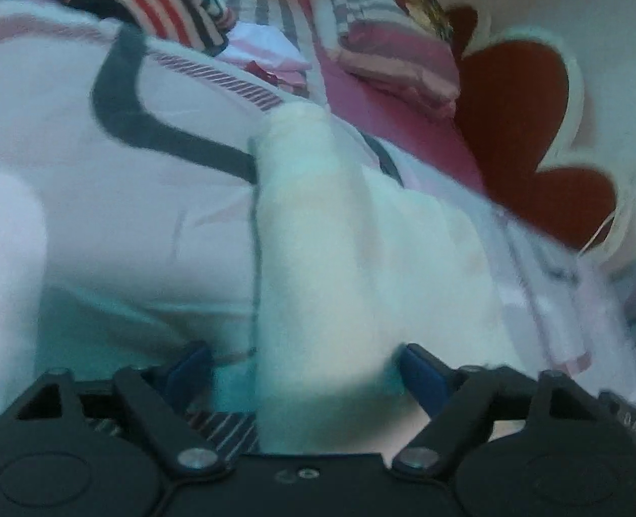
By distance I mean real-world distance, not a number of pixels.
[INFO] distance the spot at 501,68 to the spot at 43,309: 162.2 cm
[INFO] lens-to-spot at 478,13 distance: 135.6 cm
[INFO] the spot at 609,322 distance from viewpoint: 65.8 cm
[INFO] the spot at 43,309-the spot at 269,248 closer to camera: the spot at 43,309
